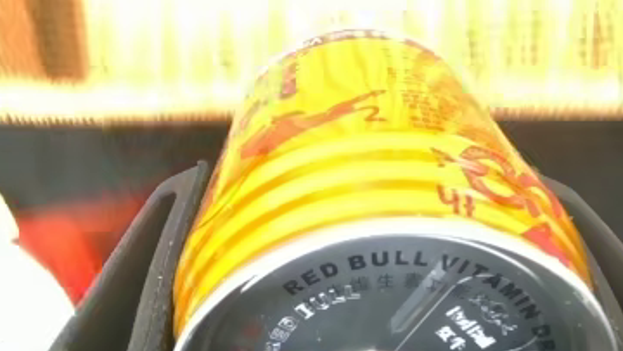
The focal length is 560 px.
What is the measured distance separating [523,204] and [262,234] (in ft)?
0.125

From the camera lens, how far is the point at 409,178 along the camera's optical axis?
7.9 centimetres

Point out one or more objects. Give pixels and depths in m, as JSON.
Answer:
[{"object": "yellow drink can", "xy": [376, 261], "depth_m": 0.075}]

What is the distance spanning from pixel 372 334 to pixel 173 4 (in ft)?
0.763

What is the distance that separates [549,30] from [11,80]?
0.240 metres

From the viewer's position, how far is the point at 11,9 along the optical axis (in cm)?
26.1

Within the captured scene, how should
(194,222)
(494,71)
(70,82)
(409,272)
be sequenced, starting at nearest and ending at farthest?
1. (409,272)
2. (194,222)
3. (494,71)
4. (70,82)

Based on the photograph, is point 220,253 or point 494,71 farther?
point 494,71

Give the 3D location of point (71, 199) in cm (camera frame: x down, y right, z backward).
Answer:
(1.3, -12.5, -29.6)

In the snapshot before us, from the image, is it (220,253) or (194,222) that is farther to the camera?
(194,222)

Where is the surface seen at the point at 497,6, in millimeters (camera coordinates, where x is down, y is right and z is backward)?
(-74, 82, -252)

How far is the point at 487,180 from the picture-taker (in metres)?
0.082

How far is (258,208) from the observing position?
8.4 cm

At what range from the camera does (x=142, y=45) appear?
0.278 meters

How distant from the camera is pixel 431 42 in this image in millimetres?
257

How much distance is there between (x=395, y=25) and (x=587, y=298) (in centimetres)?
20.2

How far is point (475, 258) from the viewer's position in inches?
2.92

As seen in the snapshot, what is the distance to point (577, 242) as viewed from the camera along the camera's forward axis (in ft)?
0.291
